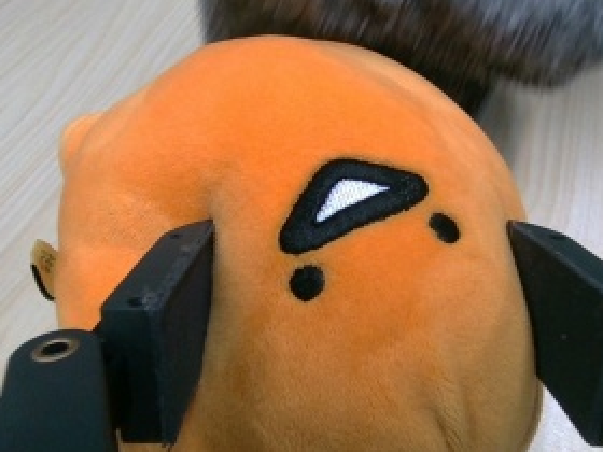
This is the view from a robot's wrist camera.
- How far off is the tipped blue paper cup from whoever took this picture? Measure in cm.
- I don't see the tipped blue paper cup anywhere in the frame.
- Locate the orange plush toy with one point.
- (304, 276)
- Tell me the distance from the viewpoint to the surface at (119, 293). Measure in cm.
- 7cm.
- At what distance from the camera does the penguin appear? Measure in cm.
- The camera can't see the penguin from here.
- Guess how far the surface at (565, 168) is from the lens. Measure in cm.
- 20cm.
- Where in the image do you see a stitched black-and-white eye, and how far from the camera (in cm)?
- (352, 199), 8cm
